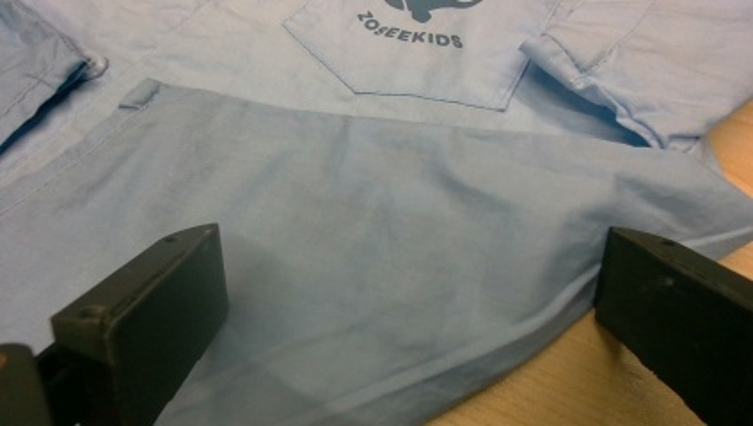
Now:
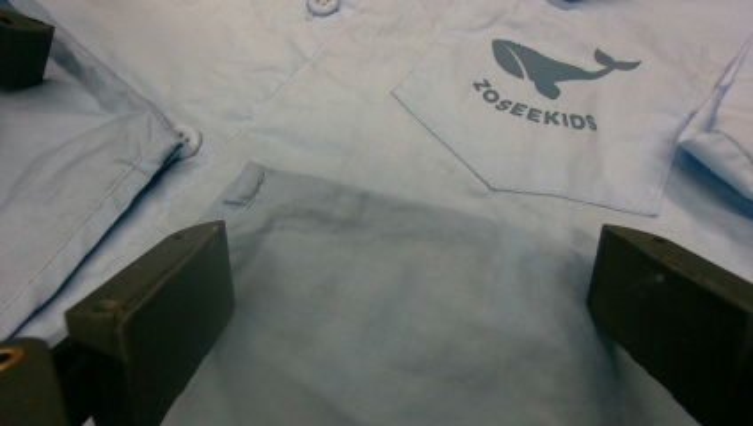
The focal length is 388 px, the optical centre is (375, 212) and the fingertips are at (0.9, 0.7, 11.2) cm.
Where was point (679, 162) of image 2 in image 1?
[530, 72]
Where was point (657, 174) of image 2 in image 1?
[509, 80]
